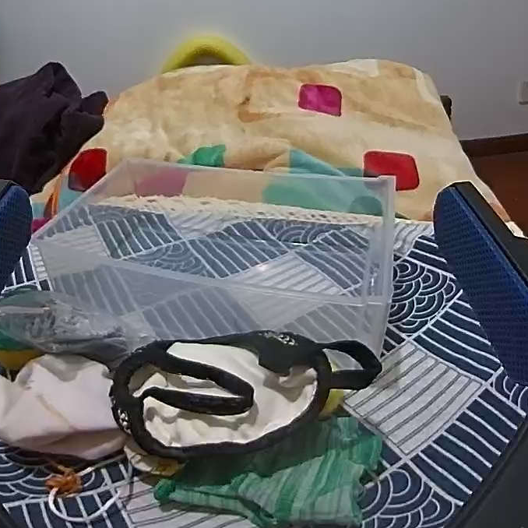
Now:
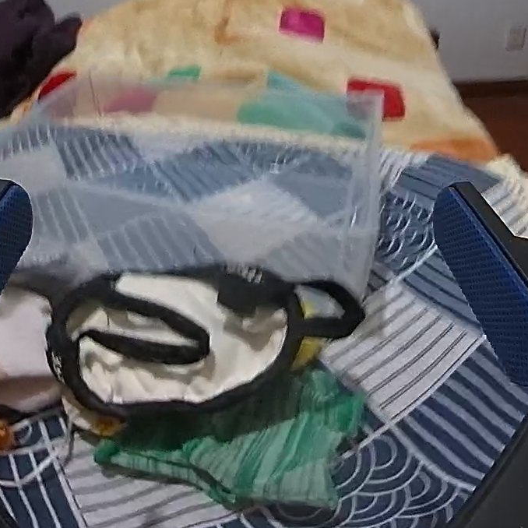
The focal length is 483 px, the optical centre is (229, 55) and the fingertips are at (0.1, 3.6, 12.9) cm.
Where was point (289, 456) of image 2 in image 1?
[320, 485]
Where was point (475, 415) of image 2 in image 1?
[481, 448]
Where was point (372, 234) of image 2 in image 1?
[388, 299]
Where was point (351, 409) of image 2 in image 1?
[372, 446]
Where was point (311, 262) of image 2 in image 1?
[336, 327]
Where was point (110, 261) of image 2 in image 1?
[156, 331]
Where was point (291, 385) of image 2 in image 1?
[320, 429]
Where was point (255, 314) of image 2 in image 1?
[290, 372]
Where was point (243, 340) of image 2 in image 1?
[280, 393]
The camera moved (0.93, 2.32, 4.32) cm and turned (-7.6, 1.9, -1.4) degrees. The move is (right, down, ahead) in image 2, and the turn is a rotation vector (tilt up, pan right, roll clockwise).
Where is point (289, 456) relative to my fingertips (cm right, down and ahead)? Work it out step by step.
In image 1: (320, 485)
Lens distortion: too large to triangulate
Depth by eye ≈ 14.2 cm
Right of the camera ≈ 2.4 cm
Down from the camera ≈ 16.0 cm
Offset = (right, down, depth) − fingertips = (2.4, 16.0, 14.2) − (0.1, 3.6, 12.9) = (2.3, 12.4, 1.3) cm
Between the fingers? no
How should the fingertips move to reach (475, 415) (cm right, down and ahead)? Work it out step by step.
In image 1: (481, 448)
Lens distortion: too large to triangulate
Depth by eye ≈ 16.3 cm
Right of the camera ≈ 12.0 cm
Down from the camera ≈ 17.6 cm
Offset = (right, down, depth) − fingertips = (12.0, 17.6, 16.3) − (0.1, 3.6, 12.9) = (11.9, 14.0, 3.4) cm
Between the fingers? no
